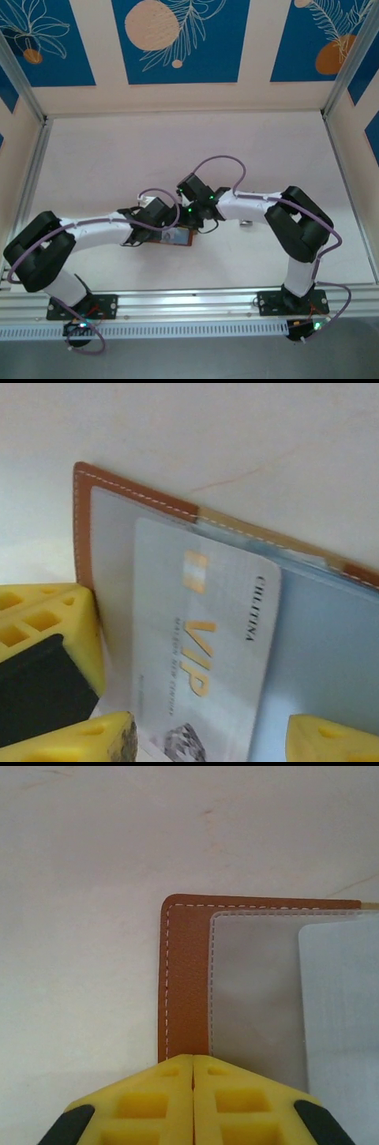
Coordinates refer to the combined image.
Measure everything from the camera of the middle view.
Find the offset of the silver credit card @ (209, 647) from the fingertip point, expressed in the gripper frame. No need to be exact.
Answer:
Left: 0 centimeters; up: 1 centimeter; forward: 3 centimeters
